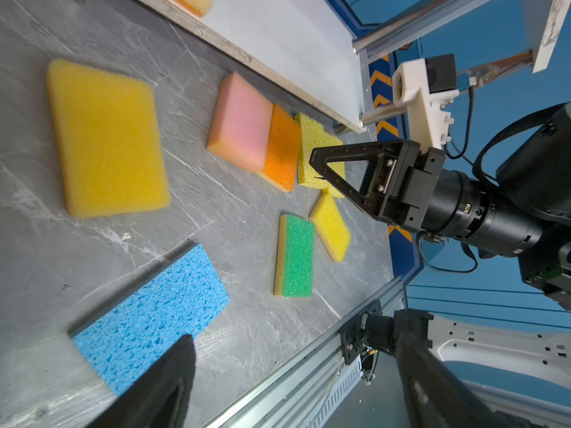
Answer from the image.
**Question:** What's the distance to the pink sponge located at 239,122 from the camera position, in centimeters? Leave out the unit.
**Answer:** 30

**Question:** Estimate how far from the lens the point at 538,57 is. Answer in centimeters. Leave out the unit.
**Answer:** 31

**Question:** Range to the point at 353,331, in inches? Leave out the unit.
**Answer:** 20

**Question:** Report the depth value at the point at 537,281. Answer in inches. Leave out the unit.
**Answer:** 8

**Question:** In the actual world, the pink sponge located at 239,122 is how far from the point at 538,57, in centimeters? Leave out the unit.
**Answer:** 42

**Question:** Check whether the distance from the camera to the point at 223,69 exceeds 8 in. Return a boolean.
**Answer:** true

